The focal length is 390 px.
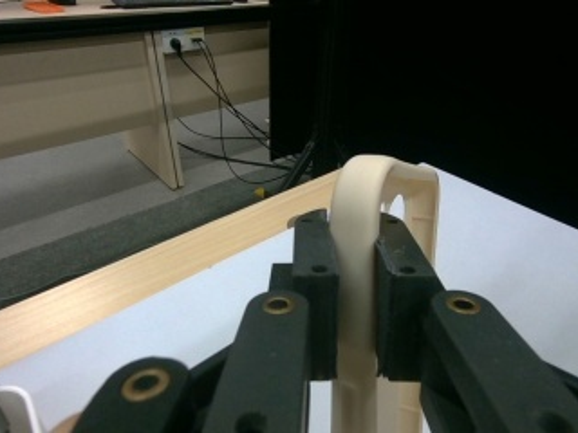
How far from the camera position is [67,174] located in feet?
6.487

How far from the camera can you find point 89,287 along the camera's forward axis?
44.1cm

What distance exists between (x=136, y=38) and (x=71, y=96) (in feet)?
1.009

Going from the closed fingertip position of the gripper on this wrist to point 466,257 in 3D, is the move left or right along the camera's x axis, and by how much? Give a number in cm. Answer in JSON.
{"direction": "right", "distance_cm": 19.0}

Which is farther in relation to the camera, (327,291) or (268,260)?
(268,260)

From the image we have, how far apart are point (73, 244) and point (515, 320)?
155.5 cm

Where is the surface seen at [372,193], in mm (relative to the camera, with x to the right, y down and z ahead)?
(20, -5, 92)

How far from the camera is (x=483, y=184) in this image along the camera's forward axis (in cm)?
108.8

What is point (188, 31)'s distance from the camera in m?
1.498

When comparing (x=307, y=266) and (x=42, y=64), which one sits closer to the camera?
(x=307, y=266)

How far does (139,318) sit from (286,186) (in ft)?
4.075

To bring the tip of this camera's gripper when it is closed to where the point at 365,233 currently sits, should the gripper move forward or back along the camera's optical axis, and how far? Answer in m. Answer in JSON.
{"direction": "back", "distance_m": 0.022}

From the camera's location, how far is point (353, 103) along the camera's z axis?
1423 millimetres

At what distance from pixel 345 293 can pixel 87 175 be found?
2131mm

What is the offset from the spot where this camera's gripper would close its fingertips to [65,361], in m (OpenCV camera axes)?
(-0.203, 0.114, 0.226)

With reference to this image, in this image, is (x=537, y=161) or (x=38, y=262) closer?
(x=537, y=161)

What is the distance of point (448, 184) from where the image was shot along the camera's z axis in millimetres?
573

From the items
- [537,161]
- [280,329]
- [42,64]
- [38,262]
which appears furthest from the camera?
[38,262]

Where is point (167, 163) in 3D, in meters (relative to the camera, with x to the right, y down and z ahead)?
(-0.542, -0.239, 1.794)

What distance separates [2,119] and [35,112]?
0.310 feet

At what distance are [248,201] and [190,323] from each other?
141.5 cm

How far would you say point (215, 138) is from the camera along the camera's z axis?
2297 mm

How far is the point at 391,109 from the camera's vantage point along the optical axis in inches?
50.37

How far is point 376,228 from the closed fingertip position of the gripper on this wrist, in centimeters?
2.2

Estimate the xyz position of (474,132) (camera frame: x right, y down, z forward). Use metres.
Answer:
(0.518, -0.235, 1.062)

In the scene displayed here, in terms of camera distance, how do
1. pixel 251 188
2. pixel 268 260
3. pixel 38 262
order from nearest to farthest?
1. pixel 268 260
2. pixel 38 262
3. pixel 251 188

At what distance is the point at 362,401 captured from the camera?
9.2 cm
